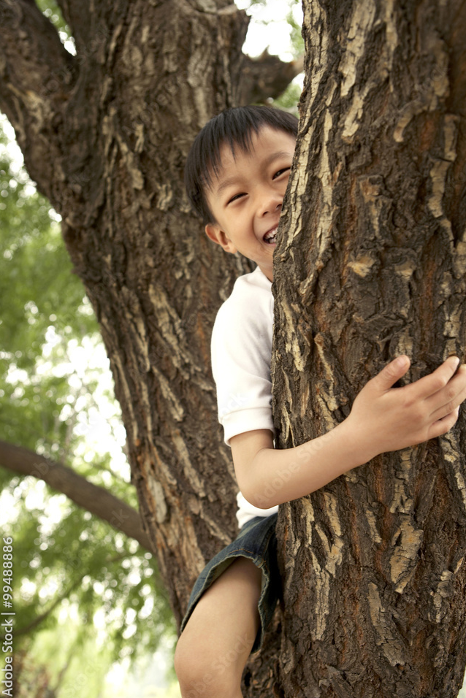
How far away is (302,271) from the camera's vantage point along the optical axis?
3.09ft

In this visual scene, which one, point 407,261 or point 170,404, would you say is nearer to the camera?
point 407,261

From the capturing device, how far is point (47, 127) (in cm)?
214

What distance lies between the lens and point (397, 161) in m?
0.79

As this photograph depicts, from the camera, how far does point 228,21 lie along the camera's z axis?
2159 millimetres

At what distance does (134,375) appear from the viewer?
6.50ft

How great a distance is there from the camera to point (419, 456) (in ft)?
3.06

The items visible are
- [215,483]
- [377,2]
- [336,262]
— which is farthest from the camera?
[215,483]

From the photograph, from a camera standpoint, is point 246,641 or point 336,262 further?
point 246,641

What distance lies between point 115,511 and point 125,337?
78.5 inches

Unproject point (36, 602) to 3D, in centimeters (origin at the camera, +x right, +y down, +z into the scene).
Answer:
(-157, 203, 447)

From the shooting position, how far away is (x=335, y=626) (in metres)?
1.09

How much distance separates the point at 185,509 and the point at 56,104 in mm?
1626

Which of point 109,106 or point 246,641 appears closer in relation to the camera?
point 246,641

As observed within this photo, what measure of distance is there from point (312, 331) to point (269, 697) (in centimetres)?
90

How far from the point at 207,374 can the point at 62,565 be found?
3.41m

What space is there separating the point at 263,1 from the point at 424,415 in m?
4.67

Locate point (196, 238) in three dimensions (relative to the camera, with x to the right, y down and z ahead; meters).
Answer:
(-0.13, -0.39, 1.98)

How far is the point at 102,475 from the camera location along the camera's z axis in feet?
20.3

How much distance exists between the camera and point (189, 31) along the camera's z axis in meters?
2.07

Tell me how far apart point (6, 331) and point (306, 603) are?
162 inches

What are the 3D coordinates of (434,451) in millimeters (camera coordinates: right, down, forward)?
(341, 173, 939)

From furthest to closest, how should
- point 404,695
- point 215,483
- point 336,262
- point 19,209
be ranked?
point 19,209 → point 215,483 → point 404,695 → point 336,262
